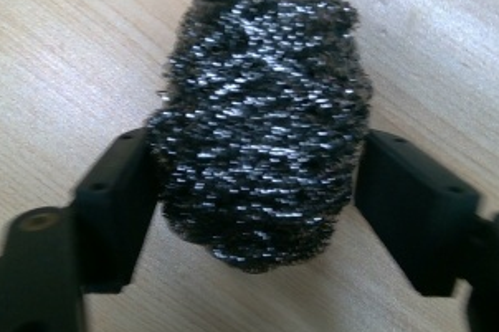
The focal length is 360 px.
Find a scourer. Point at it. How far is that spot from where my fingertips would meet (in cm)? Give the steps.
Where the fingertips would meet: at (255, 161), depth ≈ 11.2 cm
Scourer: at (258, 128), depth ≈ 6.4 cm
Forward = object depth − fingertip depth = 6.4 − 11.2 = -4.8 cm
Right of the fingertips ≈ -0.3 cm
Down from the fingertips ≈ -0.9 cm
Straight-line distance = √(forward² + right² + down²) = √((-4.8)² + (-0.3)² + (-0.9)²) = 4.9 cm
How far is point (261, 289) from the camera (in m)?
0.123
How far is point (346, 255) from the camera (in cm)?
11.9
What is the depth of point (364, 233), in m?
0.117
